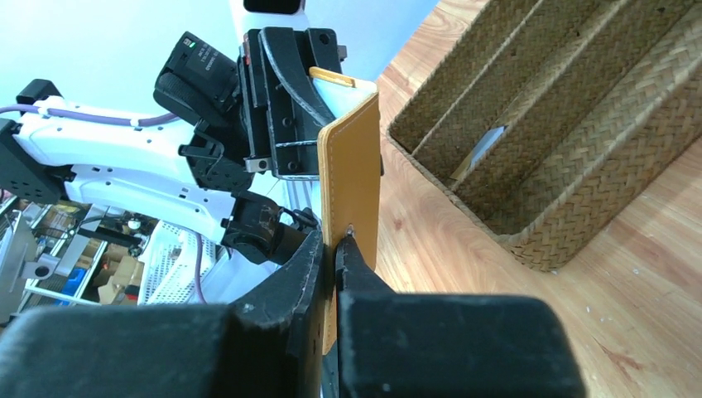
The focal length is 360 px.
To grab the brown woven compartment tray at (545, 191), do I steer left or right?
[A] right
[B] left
A

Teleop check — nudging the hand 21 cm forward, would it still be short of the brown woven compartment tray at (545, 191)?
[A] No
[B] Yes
A

